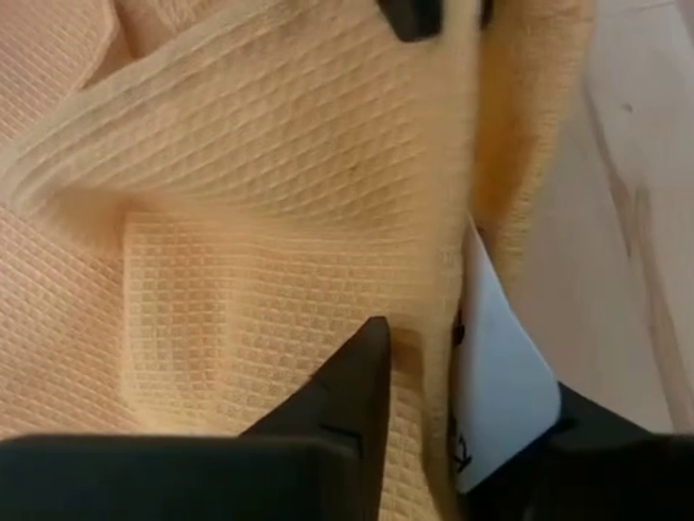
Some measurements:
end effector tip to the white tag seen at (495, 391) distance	36 millimeters.
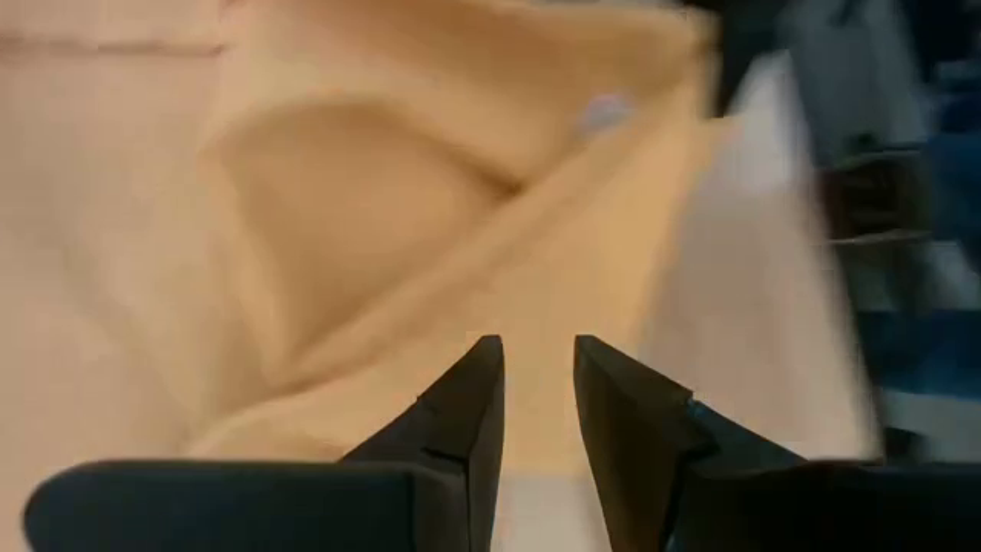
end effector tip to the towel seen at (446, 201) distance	115 millimeters.
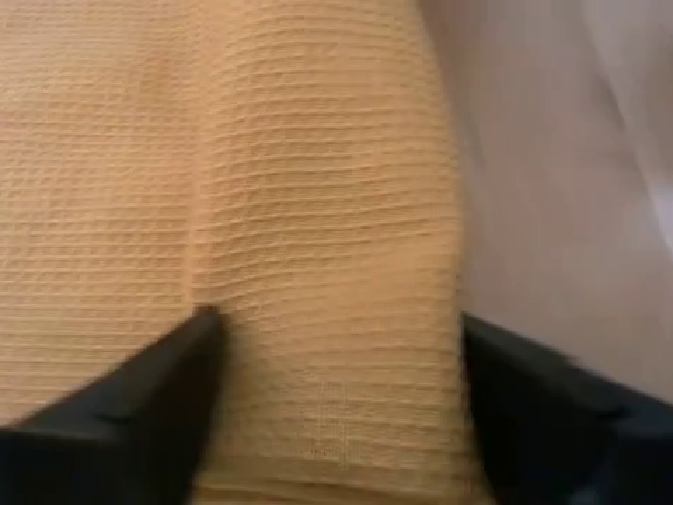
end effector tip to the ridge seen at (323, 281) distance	17 millimeters.
